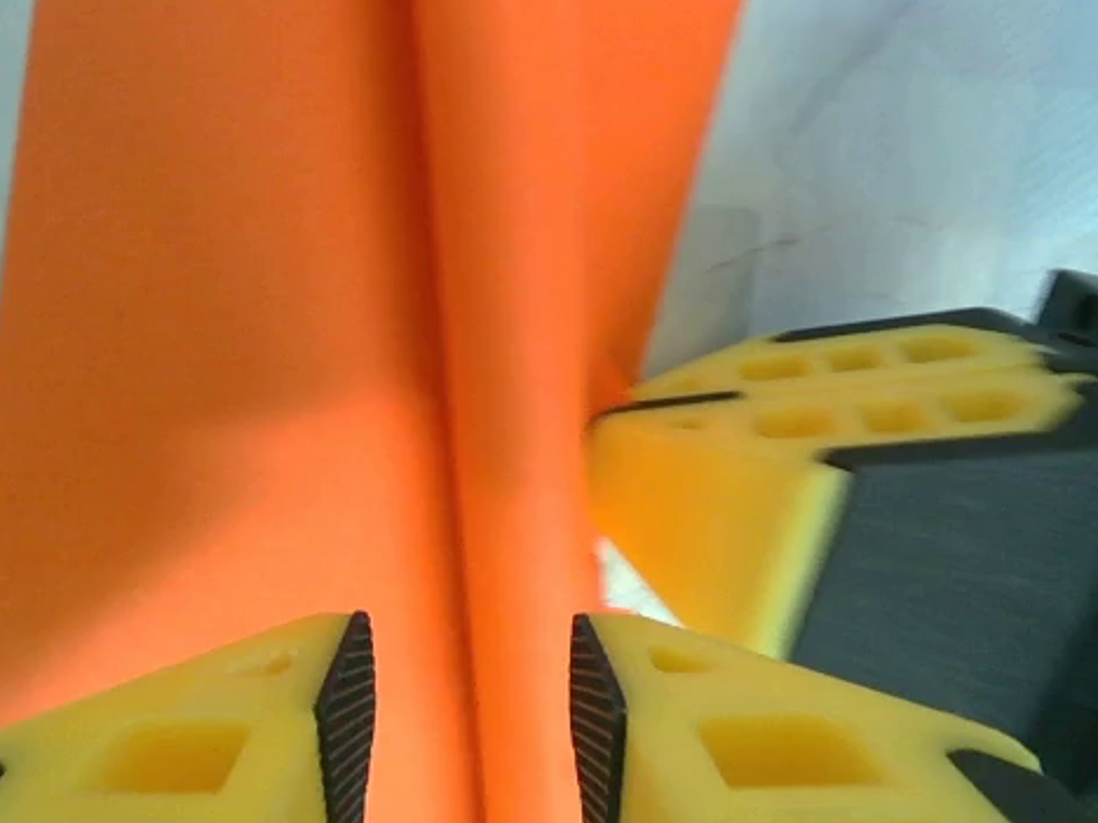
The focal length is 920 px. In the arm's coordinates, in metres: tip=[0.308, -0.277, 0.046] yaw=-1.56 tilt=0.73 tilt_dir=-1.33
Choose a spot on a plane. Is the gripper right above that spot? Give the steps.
Plane: at (195, 331)
Where the gripper would land: (313, 544)
Gap right in the picture ~ -0.013 m
Gap up in the picture ~ 0.030 m
Picture right, in the arm's axes = (cos(yaw), sin(yaw)) = (cos(-1.56), sin(-1.56)) = (0.011, -1.000)
Picture up, in the arm's axes = (-sin(yaw), cos(yaw)) = (1.000, 0.011)
Move = gap right * picture right + gap up * picture up = -0.013 * (0.011, -1.000) + 0.030 * (1.000, 0.011) = (0.030, 0.013) m
New position = tip + move = (0.308, -0.277) + (0.030, 0.013) = (0.338, -0.264) m
Length of the move = sqrt(0.030**2 + 0.013**2) = 0.033 m
Lined up (within 0.02 m)? 0.033 >= 0.02, so no
